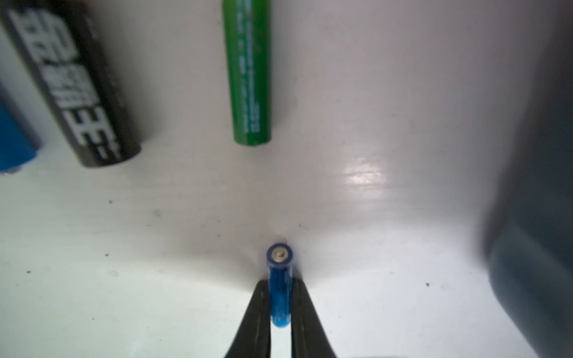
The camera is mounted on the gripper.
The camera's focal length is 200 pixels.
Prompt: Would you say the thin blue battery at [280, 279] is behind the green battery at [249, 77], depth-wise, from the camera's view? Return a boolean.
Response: true

